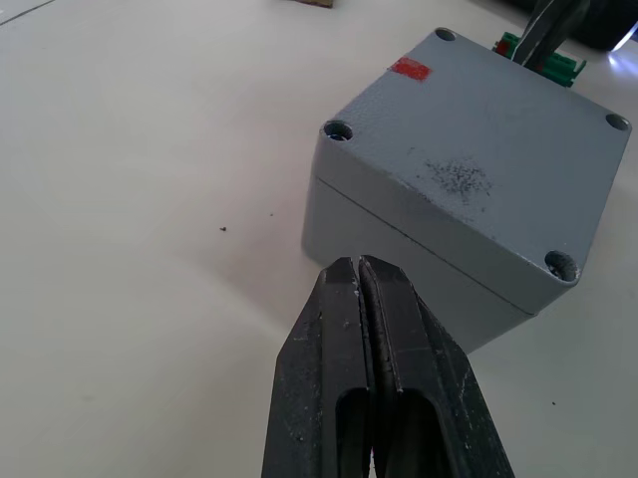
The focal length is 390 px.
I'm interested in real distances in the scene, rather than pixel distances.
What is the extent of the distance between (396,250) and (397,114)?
3.9cm

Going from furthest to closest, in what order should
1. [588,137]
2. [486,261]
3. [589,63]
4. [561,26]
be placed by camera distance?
[589,63]
[561,26]
[588,137]
[486,261]

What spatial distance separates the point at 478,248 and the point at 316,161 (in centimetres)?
4.8

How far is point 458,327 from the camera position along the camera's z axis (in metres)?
0.122

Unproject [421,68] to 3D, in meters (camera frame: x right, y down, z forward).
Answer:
(0.033, -0.055, 0.126)

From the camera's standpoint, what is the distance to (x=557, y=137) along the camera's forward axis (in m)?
0.115

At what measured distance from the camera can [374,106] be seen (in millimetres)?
112

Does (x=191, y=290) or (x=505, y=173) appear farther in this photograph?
(x=191, y=290)

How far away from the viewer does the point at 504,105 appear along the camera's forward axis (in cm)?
12.0

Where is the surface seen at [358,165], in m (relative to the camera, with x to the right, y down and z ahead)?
(0.010, -0.019, 0.101)

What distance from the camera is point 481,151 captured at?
107mm

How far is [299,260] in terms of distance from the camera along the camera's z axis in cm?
14.7

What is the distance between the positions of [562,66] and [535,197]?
0.543 ft

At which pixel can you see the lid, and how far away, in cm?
[478,169], 10.3 cm

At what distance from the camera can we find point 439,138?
0.354ft

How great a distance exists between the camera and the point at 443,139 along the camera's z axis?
10.8 centimetres

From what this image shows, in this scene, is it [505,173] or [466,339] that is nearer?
[505,173]

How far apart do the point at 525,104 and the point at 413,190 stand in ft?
0.190
